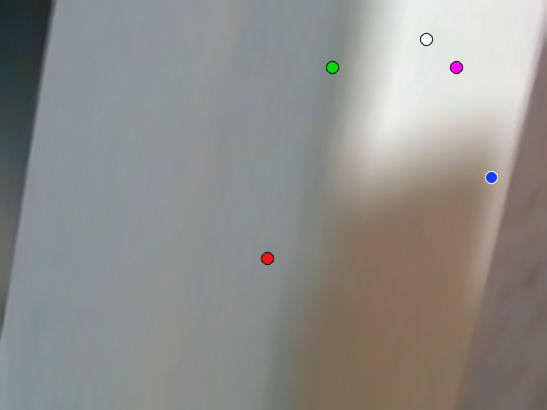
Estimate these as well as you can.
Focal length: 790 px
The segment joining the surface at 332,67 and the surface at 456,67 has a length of 1.1cm.
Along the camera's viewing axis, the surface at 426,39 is 6.9cm out.
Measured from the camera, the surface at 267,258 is 7.5cm away.
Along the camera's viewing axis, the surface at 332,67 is 6.9cm out.
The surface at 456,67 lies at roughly 7.1cm from the camera.
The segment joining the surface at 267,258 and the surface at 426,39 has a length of 2.4cm.
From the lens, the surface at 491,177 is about 7.5cm away.
